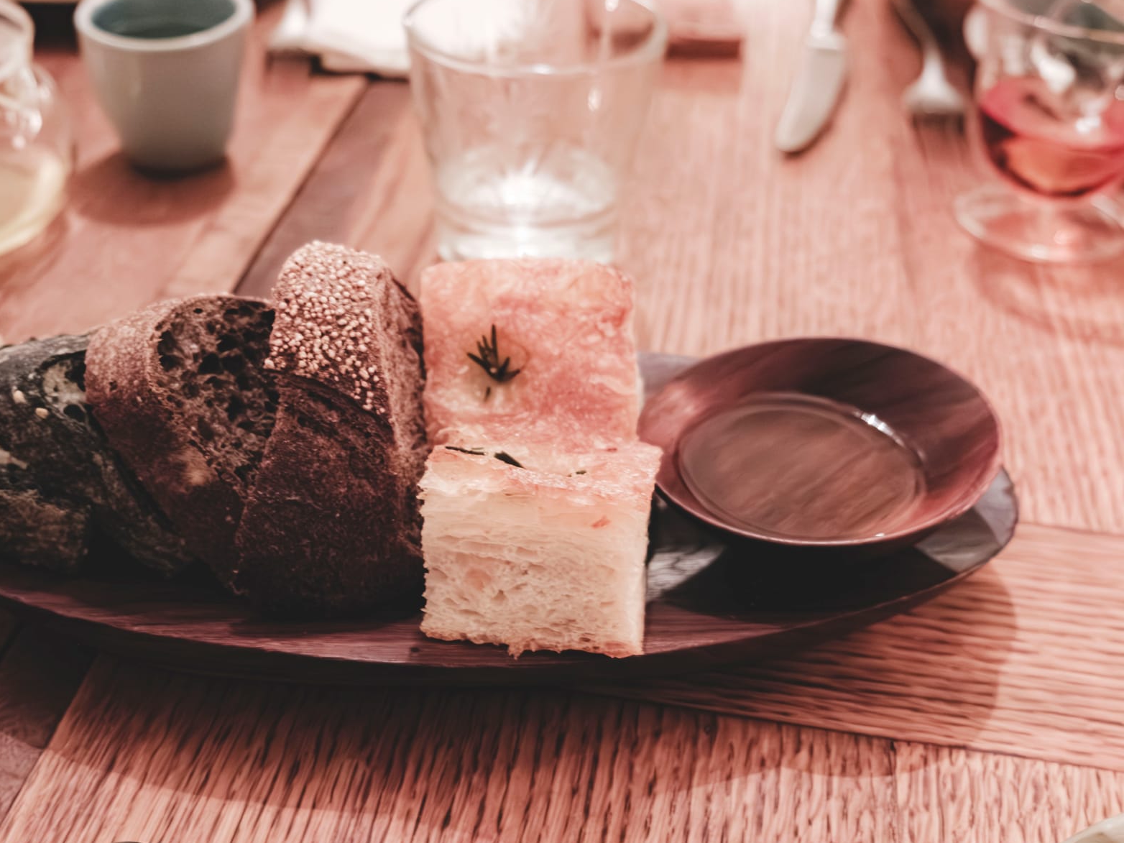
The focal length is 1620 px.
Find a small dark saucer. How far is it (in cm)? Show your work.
Pixel: (823, 442)
Edges: (639, 436), (999, 450)
Span in pixels = √((999 − 639)² + (450 − 436)²) = 360 px
Real span ≈ 9.5 cm
Depth = focal length × real span ÷ span in pixels = 1620 × 9.5 ÷ 360 = 42.8 cm
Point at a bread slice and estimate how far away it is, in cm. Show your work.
Pixel: (339, 442)
Edges: (328, 611), (348, 249)
Span in pixels = √((348 − 328)² + (611 − 249)²) = 363 px
Real span ≈ 8.6 cm
Depth = focal length × real span ÷ span in pixels = 1620 × 8.6 ÷ 363 = 38.4 cm
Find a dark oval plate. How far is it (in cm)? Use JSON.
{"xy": [397, 649], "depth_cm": 38.3}
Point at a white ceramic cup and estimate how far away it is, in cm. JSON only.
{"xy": [167, 65], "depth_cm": 56.9}
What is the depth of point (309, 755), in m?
0.393
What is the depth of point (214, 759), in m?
0.392
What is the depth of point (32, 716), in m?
0.401
